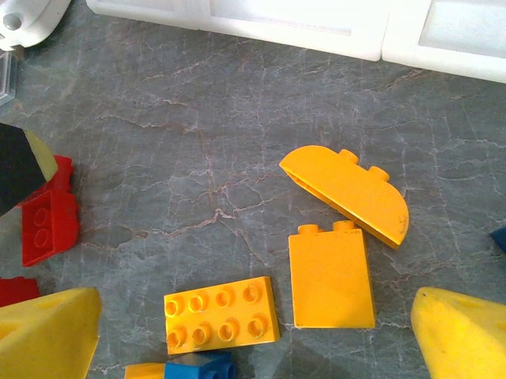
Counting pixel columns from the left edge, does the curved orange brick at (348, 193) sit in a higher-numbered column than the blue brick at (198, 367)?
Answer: yes
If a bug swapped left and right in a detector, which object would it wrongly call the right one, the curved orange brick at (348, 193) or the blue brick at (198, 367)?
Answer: the blue brick
